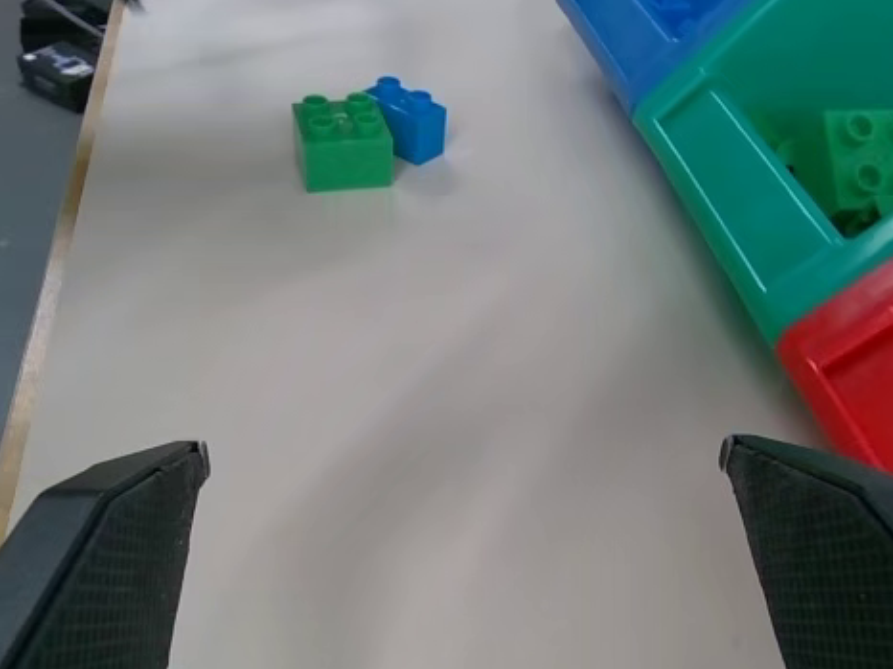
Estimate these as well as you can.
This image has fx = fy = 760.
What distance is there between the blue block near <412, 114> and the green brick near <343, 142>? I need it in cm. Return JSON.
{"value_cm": 3.3}

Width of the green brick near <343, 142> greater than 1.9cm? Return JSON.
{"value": true}

